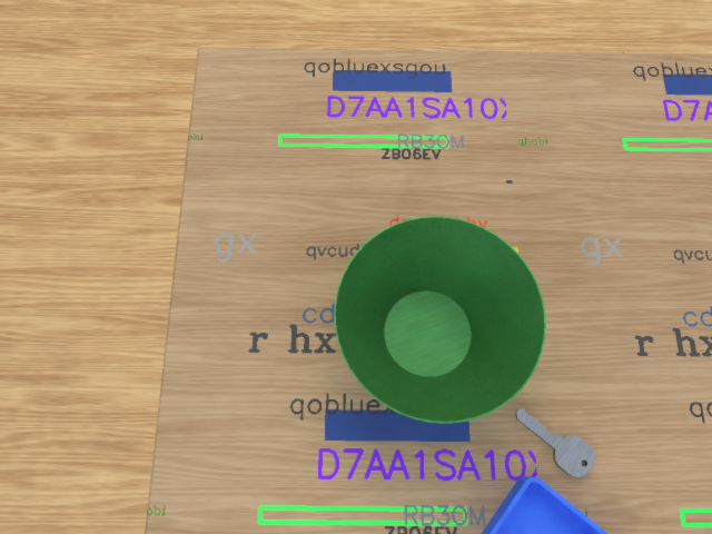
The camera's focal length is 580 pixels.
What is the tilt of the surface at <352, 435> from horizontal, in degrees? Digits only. 0
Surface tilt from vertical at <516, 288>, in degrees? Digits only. 28
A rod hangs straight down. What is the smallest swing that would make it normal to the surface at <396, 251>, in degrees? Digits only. 61
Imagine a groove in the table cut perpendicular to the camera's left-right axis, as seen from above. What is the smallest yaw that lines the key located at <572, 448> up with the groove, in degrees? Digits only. 52
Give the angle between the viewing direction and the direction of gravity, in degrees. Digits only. 18
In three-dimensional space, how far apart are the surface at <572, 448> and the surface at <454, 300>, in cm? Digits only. 12.0
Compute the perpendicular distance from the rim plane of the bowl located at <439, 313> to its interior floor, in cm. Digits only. 5.6
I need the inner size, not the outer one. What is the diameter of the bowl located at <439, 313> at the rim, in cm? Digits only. 12.3
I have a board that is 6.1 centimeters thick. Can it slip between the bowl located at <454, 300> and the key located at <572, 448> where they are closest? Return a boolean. false
